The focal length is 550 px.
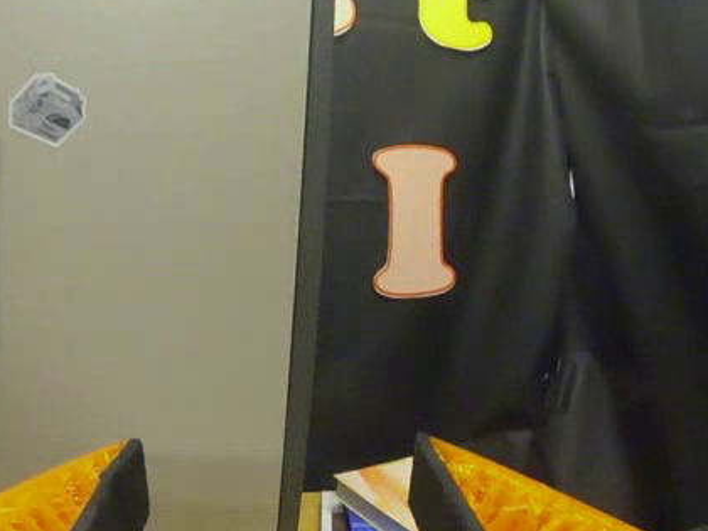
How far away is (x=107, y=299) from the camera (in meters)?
0.236

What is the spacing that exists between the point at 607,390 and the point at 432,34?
0.873m

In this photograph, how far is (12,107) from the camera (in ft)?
0.658

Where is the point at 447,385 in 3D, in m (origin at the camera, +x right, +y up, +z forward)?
(0.198, -0.283, 1.089)

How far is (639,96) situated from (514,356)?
0.618 metres

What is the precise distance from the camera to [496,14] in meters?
1.035

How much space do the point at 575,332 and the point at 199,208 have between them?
0.954 m

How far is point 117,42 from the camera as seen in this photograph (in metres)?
0.223

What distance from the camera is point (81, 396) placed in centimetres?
23.4

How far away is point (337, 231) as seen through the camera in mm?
1010

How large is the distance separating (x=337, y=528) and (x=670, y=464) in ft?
1.826

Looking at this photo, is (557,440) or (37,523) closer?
(37,523)

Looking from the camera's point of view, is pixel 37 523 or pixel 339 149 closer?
pixel 37 523

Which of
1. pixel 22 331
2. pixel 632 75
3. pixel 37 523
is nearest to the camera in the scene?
pixel 37 523

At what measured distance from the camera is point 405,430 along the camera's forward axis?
108.2 centimetres

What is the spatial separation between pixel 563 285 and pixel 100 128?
985 millimetres

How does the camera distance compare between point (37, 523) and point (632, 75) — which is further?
point (632, 75)

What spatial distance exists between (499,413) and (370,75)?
831mm

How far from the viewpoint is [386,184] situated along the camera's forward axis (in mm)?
1021

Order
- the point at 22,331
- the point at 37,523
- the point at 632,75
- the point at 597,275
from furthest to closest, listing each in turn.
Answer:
the point at 597,275, the point at 632,75, the point at 22,331, the point at 37,523

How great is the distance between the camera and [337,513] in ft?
2.528

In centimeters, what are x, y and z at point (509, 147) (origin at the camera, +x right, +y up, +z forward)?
(32.7, 26.8, 105.7)

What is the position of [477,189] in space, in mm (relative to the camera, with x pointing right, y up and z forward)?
(253, 169, 1062)
